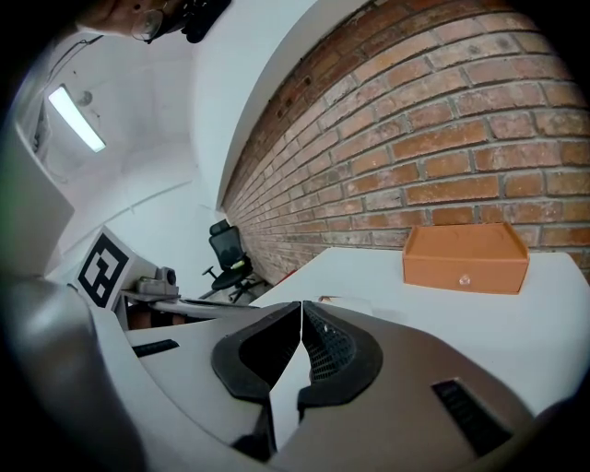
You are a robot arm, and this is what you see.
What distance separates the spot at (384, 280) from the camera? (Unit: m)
Around 0.282 meters

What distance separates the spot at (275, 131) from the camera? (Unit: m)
Around 0.535 meters

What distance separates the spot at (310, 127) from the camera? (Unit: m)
Around 0.409 meters

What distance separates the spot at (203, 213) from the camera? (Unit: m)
Around 2.177 meters

